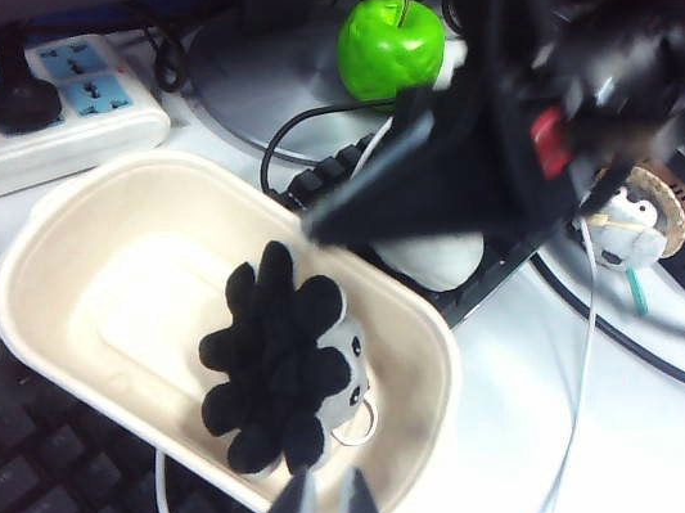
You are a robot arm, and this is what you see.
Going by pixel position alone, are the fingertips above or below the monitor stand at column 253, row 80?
In the 2D image, the fingertips are below the monitor stand at column 253, row 80.
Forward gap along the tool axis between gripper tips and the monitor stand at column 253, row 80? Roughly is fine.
Around 39 centimeters forward.
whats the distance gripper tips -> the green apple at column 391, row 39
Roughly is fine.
Roughly 36 centimeters.
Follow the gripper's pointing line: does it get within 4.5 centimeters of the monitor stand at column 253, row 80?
nope
